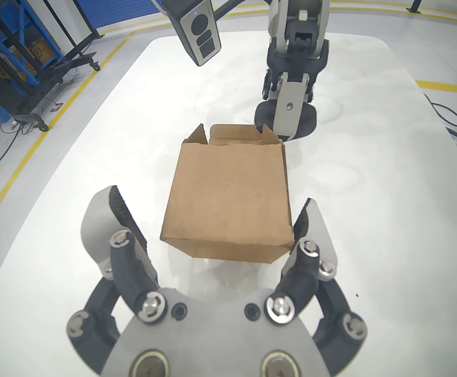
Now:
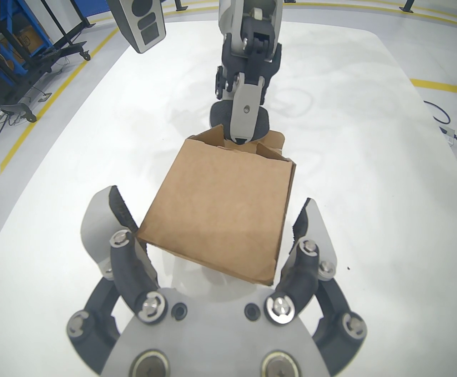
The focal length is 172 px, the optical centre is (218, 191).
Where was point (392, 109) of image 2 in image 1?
[406, 118]
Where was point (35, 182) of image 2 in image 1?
[42, 198]
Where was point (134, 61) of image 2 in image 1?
[140, 75]
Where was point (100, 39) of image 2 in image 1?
[109, 50]
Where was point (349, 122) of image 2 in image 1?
[361, 134]
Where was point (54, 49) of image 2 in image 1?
[65, 61]
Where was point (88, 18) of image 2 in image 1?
[98, 29]
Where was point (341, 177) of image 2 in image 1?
[353, 193]
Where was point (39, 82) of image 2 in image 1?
[51, 92]
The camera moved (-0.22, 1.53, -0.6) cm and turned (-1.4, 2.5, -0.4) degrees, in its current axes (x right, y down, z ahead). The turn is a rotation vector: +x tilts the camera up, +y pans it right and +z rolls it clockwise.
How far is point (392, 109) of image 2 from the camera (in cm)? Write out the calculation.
In image 1: (406, 118)
Lens distortion: too large to triangulate
Estimated depth ~ 24.3 cm
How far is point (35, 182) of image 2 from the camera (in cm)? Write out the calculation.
In image 1: (42, 198)
Lens distortion: too large to triangulate
Estimated depth ~ 22.5 cm
